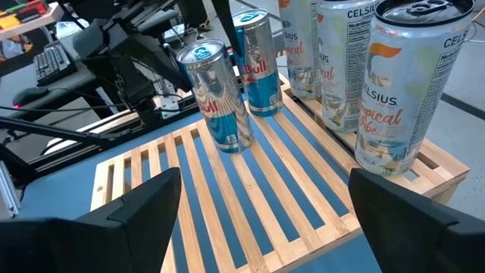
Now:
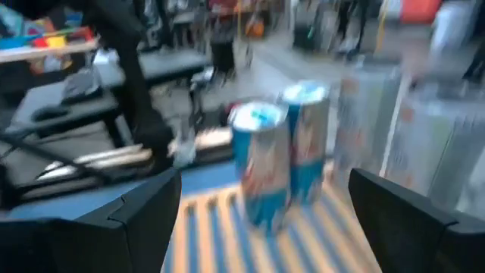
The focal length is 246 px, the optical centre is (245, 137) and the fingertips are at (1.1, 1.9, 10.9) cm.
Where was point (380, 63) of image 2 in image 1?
out of view
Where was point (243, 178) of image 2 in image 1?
[201, 107]
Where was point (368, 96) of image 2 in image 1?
[300, 10]
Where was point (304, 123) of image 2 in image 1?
[248, 44]
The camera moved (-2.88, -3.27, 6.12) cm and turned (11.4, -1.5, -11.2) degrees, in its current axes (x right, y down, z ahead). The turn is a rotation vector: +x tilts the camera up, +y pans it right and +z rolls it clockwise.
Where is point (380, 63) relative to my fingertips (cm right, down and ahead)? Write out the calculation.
In image 1: out of view, so can't triangulate
Estimated depth ≈ 24.0 cm
Right of the camera ≈ 13.3 cm
Down from the camera ≈ -7.4 cm
Offset = (right, down, depth) - fingertips = (13.3, -7.4, 24.0) - (1.1, 1.9, 10.9) = (12.2, -9.3, 13.1) cm
Is that point where the fingertips would close? no
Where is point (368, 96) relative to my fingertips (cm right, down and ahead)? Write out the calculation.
In image 1: (300, 10)
Lens distortion: small
Without the rotation = (300, 10) rotated by (-11.4, 1.5, 11.2) degrees = (320, 78)
Disparity in x = 320 - 368 = -48 px
Pixels from centre = 320 - 245 = 75 px
Depth = (focal length × move right - pixels from centre × move ahead) / disparity = (246 × (-2.88) - 75 × 6.12) / (-48) = (-708.48 - 459) / (-48) = -1167.48 / (-48) = 24.3 cm
Right of the camera ≈ 12.3 cm
Down from the camera ≈ -4.1 cm
Offset = (right, down, depth) - fingertips = (12.3, -4.1, 24.3) - (1.1, 1.9, 10.9) = (11.2, -6.0, 13.4) cm
Is that point where the fingertips would close? no
